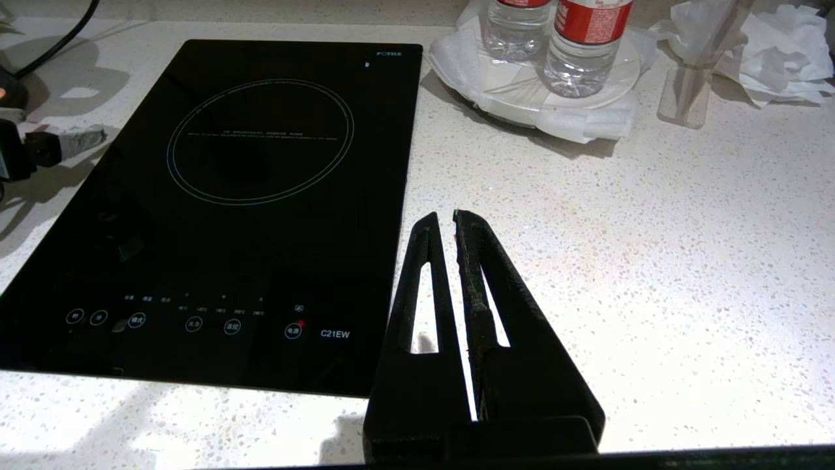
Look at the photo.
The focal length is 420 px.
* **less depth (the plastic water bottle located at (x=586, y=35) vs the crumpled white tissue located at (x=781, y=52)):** plastic water bottle
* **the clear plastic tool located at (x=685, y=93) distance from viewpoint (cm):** 46
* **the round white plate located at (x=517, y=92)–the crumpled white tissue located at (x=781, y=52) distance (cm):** 29
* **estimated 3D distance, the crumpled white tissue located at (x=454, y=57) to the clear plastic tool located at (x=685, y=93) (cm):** 26
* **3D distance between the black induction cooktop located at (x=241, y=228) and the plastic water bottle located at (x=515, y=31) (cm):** 33
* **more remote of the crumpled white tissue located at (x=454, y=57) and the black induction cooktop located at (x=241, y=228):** crumpled white tissue
